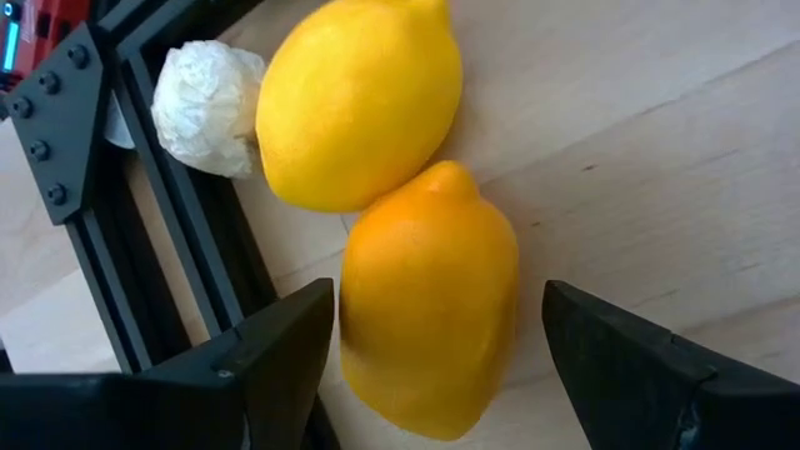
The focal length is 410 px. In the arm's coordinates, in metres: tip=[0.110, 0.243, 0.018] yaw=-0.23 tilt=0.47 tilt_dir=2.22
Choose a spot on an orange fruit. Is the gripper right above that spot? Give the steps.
Orange fruit: at (429, 300)
Spot straight below the gripper: (440, 299)
Error right in the picture ≈ 0.002 m
Error up in the picture ≈ 0.004 m
Picture right, in the arm's axes = (cos(yaw), sin(yaw)) = (cos(-0.23), sin(-0.23)) = (0.974, -0.228)
Picture up, in the arm's axes = (-sin(yaw), cos(yaw)) = (0.228, 0.974)
Move = error right · picture right + error up · picture up = 0.002 · (0.974, -0.228) + 0.004 · (0.228, 0.974) = (0.003, 0.003) m
Goal = tip + move = (0.110, 0.243) + (0.003, 0.003) = (0.113, 0.246) m
Distance to move = √(0.003² + 0.003²) = 0.004 m
Lined up (within 0.02 m)? 0.004 < 0.02, so yes
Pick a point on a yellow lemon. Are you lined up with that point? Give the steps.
Yellow lemon: at (360, 101)
Spot straight below the gripper: (440, 299)
Error right in the picture ≈ -0.014 m
Error up in the picture ≈ 0.050 m
Picture right, in the arm's axes = (cos(yaw), sin(yaw)) = (cos(-0.23), sin(-0.23)) = (0.974, -0.228)
Picture up, in the arm's axes = (-sin(yaw), cos(yaw)) = (0.228, 0.974)
Move = error right · picture right + error up · picture up = -0.014 · (0.974, -0.228) + 0.050 · (0.228, 0.974) = (-0.002, 0.052) m
Goal = tip + move = (0.110, 0.243) + (-0.002, 0.052) = (0.108, 0.295) m
Distance to move = √((-0.002)² + 0.052²) = 0.052 m
Lined up (within 0.02 m)? 0.052 ≥ 0.02, so no
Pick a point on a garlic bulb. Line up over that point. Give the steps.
Garlic bulb: at (205, 106)
Spot straight below the gripper: (440, 299)
Error right in the picture ≈ -0.064 m
Error up in the picture ≈ 0.054 m
Picture right, in the arm's axes = (cos(yaw), sin(yaw)) = (cos(-0.23), sin(-0.23)) = (0.974, -0.228)
Picture up, in the arm's axes = (-sin(yaw), cos(yaw)) = (0.228, 0.974)
Move = error right · picture right + error up · picture up = -0.064 · (0.974, -0.228) + 0.054 · (0.228, 0.974) = (-0.050, 0.067) m
Goal = tip + move = (0.110, 0.243) + (-0.050, 0.067) = (0.060, 0.310) m
Distance to move = √((-0.050)² + 0.067²) = 0.084 m
Lined up before moving (within 0.02 m)? 0.084 ≥ 0.02, so no
